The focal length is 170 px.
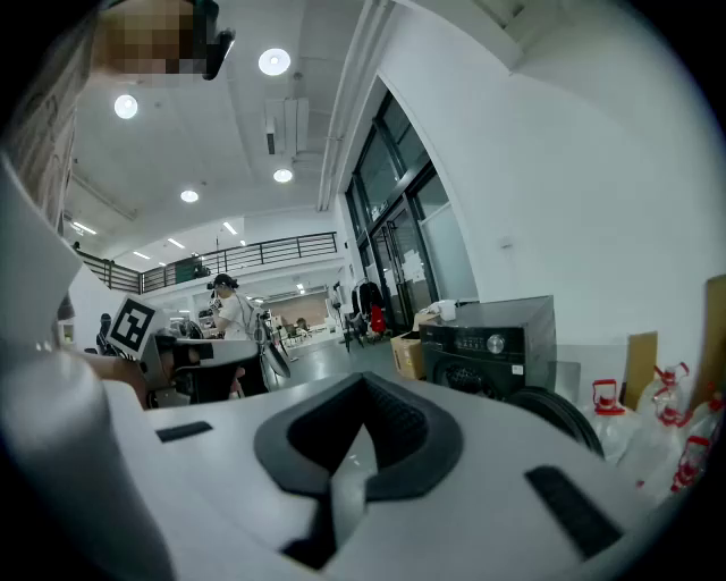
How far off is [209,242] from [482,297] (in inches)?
280.08

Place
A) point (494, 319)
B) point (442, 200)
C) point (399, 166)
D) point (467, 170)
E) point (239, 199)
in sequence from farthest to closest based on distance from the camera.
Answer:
point (239, 199)
point (399, 166)
point (442, 200)
point (467, 170)
point (494, 319)

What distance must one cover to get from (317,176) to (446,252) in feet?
15.01

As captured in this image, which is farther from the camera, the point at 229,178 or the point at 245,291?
the point at 245,291

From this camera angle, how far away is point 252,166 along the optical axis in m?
3.56

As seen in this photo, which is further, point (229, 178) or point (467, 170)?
point (229, 178)

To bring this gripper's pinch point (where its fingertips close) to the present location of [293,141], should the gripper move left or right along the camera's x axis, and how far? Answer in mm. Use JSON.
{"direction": "left", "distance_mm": 1737}

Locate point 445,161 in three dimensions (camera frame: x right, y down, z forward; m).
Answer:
(0.816, -1.266, 1.390)

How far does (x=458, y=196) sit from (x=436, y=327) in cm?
132.1

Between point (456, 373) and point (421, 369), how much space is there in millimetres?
1006

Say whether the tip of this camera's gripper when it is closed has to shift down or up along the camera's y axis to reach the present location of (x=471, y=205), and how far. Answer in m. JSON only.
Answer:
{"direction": "up", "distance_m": 0.785}

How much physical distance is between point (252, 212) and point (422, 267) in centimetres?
561.4

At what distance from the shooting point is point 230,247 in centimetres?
458.1

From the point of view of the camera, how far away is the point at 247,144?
9.656ft

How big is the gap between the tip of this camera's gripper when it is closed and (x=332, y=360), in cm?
338.1

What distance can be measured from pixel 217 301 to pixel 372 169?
12.993ft

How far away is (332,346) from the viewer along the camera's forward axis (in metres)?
4.19

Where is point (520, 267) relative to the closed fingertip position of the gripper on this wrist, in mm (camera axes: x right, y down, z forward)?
(1181, -208, 910)

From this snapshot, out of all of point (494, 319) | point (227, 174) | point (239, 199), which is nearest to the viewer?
point (494, 319)

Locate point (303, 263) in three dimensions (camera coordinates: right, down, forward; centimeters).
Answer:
(-193.5, -77.2, 527.9)

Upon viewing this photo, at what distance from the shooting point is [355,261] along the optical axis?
4.78 metres

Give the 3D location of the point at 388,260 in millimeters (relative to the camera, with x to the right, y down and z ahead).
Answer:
(528, -588, 3601)

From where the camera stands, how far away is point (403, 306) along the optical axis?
324.4 centimetres

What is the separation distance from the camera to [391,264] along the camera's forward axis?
11.020ft

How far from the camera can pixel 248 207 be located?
473.1cm

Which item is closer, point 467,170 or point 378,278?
point 467,170

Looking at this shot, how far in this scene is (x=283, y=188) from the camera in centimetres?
461.9
